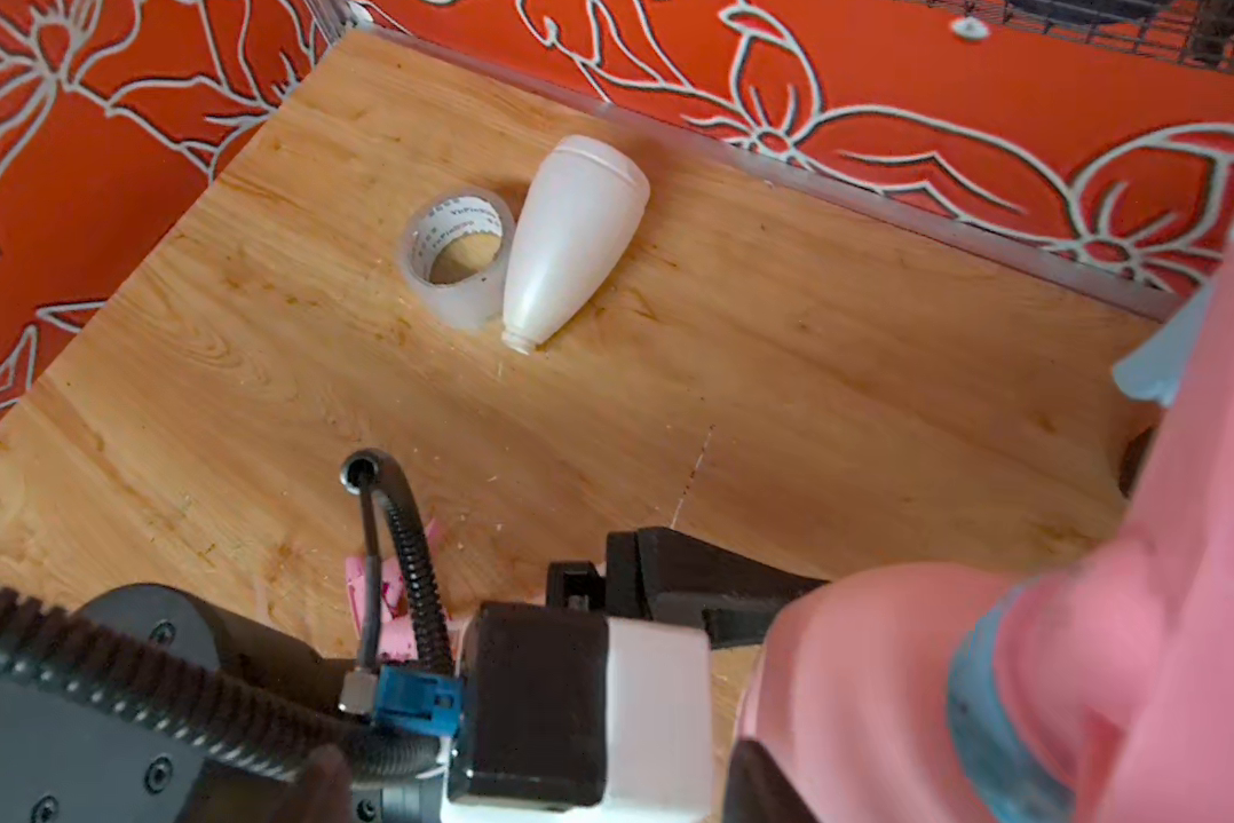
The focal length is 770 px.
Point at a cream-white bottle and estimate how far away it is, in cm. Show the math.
Position in the image: (575, 224)
Endpoints: (517, 225), (611, 272)
Span in the image = √((611 − 517)² + (272 − 225)²) = 105 px
Physical span ≈ 7.2 cm
Depth = focal length × physical span / span in the image = 770 × 7.2 / 105 = 52.8 cm
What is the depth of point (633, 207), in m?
0.54
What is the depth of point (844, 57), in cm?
50.3
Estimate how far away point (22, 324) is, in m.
0.71
